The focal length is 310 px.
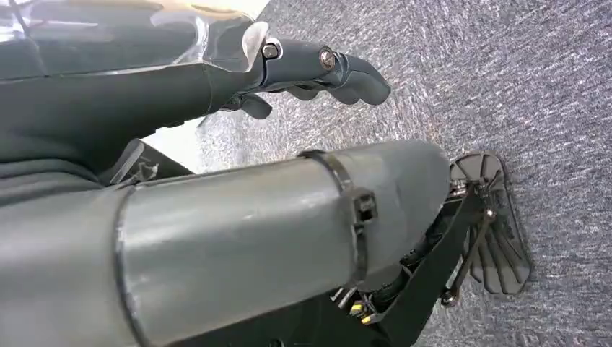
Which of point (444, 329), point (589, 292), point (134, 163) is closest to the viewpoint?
point (134, 163)

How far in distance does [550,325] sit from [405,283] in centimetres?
37.4

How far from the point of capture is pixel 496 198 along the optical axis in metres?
0.569

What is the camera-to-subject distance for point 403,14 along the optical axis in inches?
32.07

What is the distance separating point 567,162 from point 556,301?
0.234 metres

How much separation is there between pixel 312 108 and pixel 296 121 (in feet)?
0.313

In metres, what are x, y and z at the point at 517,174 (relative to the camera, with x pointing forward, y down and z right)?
(0.567, -0.001, 0.382)

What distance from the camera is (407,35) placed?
2.619 feet

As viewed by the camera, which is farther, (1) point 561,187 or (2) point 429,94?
(2) point 429,94

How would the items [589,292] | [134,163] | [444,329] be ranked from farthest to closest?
[444,329]
[589,292]
[134,163]

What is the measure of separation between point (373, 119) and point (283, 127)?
476 millimetres

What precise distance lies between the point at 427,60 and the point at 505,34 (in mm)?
174

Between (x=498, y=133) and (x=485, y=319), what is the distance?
0.364 meters

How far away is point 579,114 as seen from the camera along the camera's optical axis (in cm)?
50.4

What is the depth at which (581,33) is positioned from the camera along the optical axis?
512 millimetres

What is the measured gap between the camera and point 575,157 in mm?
503

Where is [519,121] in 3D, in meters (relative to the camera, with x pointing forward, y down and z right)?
(0.573, -0.100, 0.391)

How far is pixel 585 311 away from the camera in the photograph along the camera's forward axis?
0.482 meters

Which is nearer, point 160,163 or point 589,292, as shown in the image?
point 160,163

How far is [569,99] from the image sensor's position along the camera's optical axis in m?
0.516

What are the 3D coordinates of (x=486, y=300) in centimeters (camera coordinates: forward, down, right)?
(59.5, 24.4, 34.1)

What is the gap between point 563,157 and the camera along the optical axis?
0.515 metres

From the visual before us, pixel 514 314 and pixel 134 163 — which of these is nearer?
pixel 134 163
